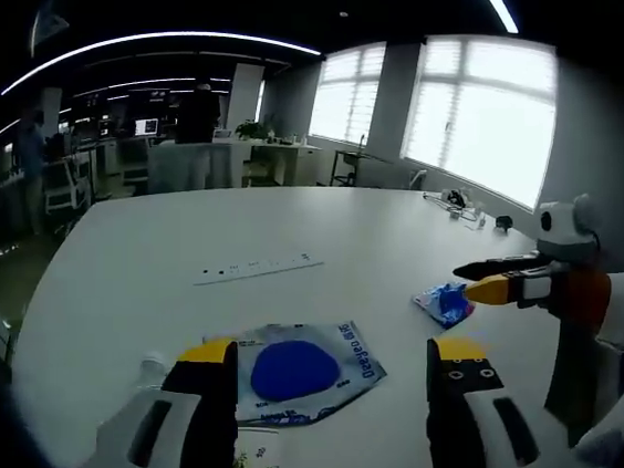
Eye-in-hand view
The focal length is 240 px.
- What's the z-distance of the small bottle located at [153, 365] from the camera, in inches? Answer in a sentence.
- In this image, the depth of the small bottle located at [153, 365] is roughly 7.5 in.
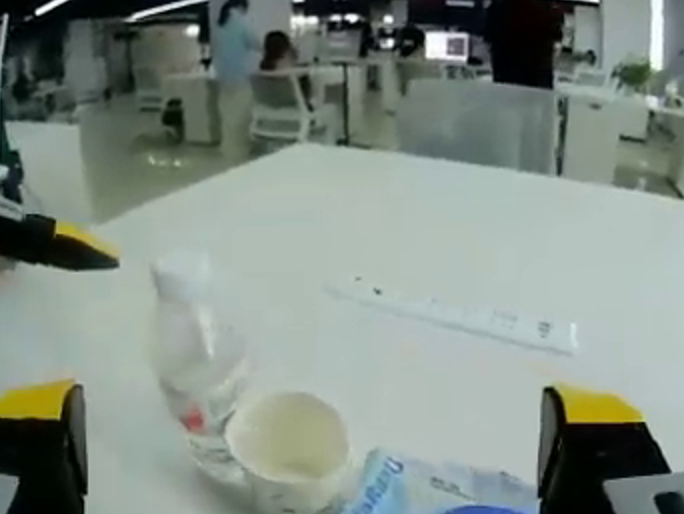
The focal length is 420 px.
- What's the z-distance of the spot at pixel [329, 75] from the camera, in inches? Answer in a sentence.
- In this image, the depth of the spot at pixel [329, 75] is roughly 133.7 in.
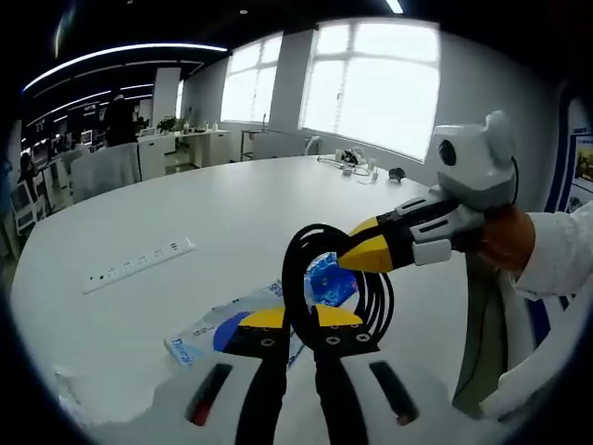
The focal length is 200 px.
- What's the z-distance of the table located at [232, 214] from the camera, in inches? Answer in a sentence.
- In this image, the depth of the table located at [232, 214] is roughly 20.8 in.
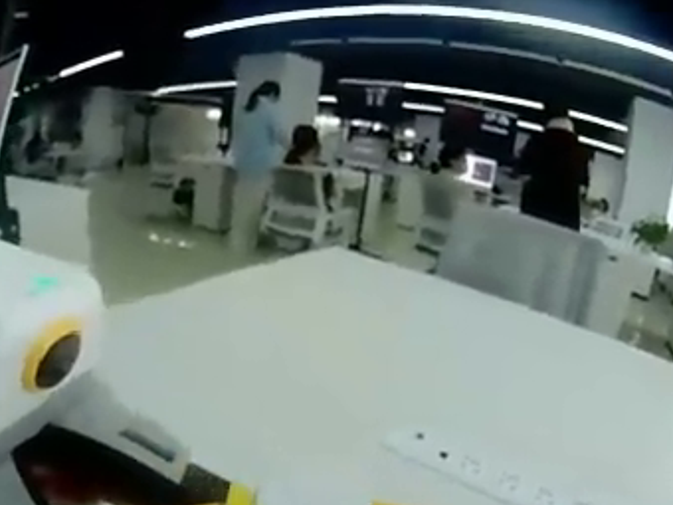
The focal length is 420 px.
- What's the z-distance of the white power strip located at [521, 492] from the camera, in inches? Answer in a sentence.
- In this image, the depth of the white power strip located at [521, 492] is roughly 12.6 in.
